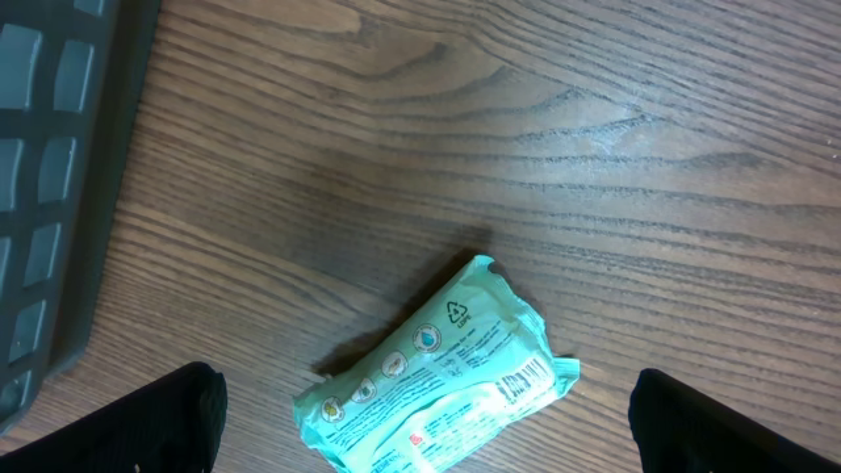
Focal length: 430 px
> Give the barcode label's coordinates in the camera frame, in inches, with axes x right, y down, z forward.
(1.9, 2.6, 7.7)
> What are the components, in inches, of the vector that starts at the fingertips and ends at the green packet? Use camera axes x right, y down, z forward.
(0.7, 1.1, 3.9)
